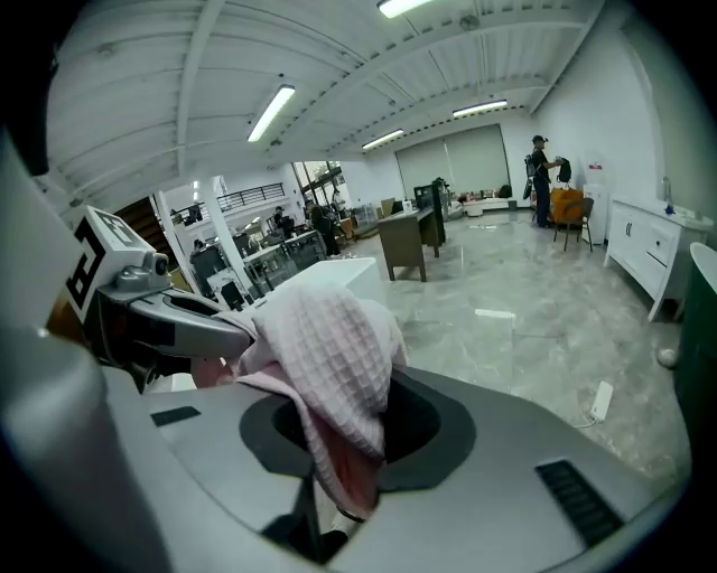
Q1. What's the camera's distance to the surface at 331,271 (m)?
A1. 1.42

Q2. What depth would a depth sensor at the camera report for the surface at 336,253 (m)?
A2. 4.26

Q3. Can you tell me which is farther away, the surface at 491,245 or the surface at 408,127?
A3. surface at 408,127

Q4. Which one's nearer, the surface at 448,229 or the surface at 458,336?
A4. surface at 458,336

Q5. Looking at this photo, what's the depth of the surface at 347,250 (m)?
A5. 4.59

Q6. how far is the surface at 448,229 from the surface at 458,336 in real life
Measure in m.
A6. 3.13

